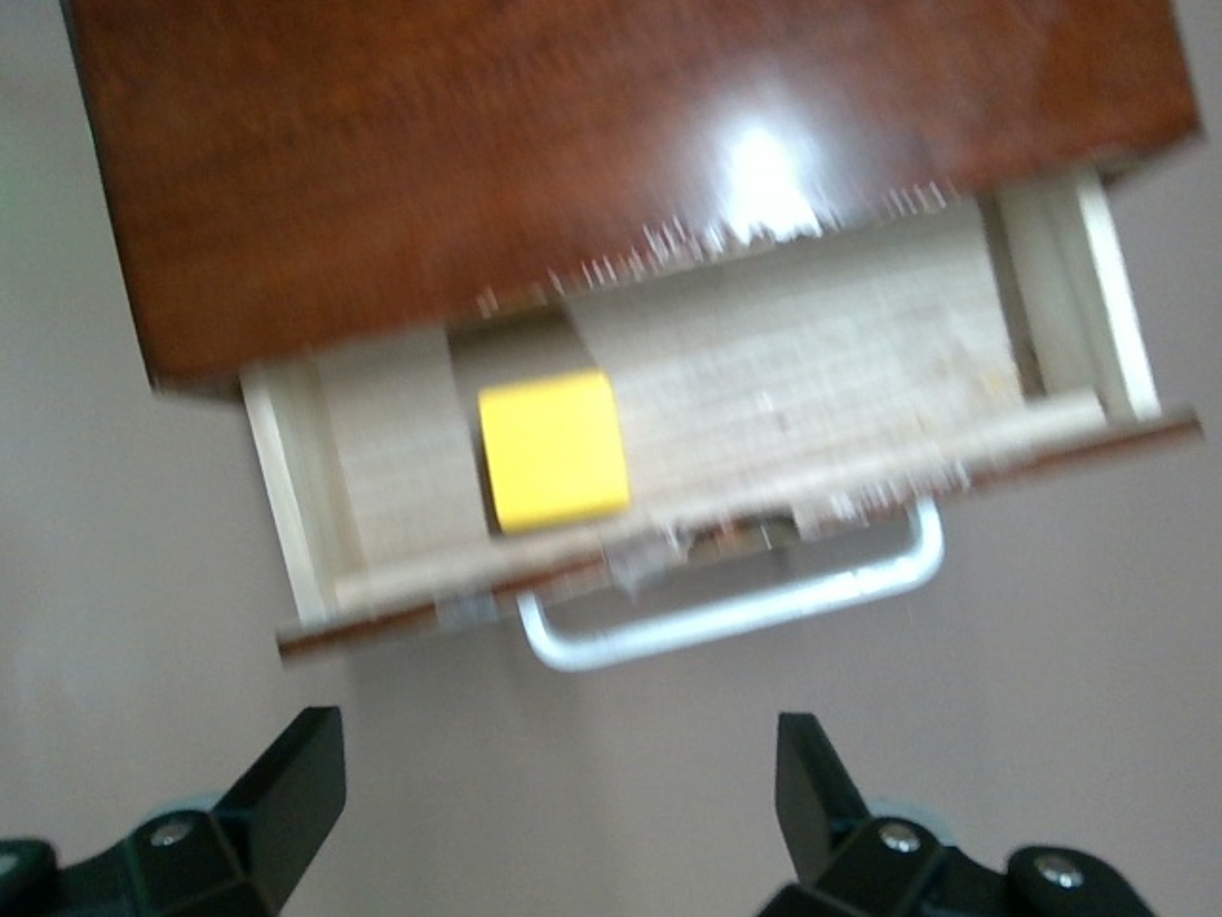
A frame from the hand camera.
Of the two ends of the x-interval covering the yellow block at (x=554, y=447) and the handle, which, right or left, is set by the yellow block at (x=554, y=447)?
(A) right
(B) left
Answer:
B
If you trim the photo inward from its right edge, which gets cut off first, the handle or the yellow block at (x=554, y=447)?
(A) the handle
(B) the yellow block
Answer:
A
